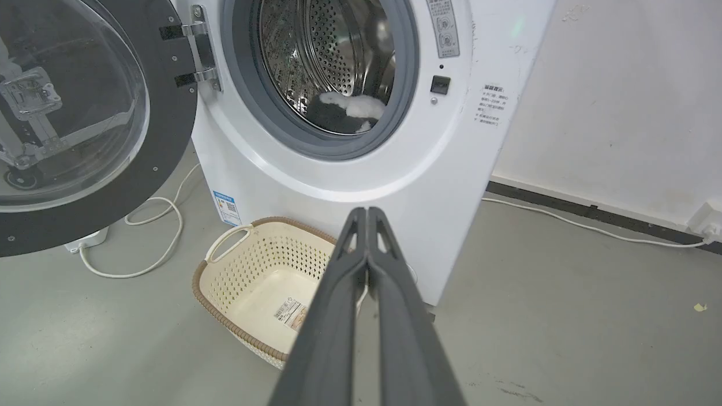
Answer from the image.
Question: How far does point column 601, row 321 lie from the point of view of this shot in centimeters?
Answer: 63.2 cm.

Question: Which is closer to where the photo was taken from, point column 629, row 350 or point column 71, row 98?
Answer: Point column 71, row 98.

Question: Looking at this photo, what's the depth of point column 108, row 85 in centimeters?
Answer: 37.3 cm.

